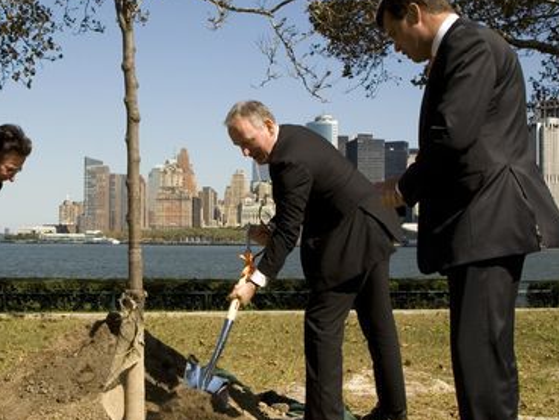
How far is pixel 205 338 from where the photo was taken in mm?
11693

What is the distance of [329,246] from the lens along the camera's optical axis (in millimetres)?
5282

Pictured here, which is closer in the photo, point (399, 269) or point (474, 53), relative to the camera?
point (474, 53)

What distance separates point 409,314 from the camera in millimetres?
15158

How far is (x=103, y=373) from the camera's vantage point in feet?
18.8

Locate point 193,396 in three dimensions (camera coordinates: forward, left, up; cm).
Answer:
(488, 50, -108)

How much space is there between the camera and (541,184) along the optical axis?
151 inches

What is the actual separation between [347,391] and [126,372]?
384cm

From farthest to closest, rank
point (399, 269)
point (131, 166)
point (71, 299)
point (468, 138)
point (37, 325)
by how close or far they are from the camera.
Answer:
point (399, 269) → point (71, 299) → point (37, 325) → point (131, 166) → point (468, 138)

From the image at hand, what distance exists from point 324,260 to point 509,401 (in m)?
1.82

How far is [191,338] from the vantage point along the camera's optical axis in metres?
11.7

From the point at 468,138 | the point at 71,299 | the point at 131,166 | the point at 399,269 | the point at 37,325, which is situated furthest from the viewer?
the point at 399,269

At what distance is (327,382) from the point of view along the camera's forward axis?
17.0ft

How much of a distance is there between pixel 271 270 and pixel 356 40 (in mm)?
12602

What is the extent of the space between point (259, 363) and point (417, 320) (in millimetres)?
5561

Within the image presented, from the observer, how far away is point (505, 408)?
361 cm

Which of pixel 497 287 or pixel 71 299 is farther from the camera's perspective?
pixel 71 299

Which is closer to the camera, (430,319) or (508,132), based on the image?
(508,132)

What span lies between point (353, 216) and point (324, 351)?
2.80 feet

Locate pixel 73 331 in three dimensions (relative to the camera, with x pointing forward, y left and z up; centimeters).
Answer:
(603, 149, -87)

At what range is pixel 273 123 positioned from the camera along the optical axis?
5.19 meters

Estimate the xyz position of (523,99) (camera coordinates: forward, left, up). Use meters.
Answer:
(3.82, -1.08, 0.49)

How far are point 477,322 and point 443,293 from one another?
14644mm
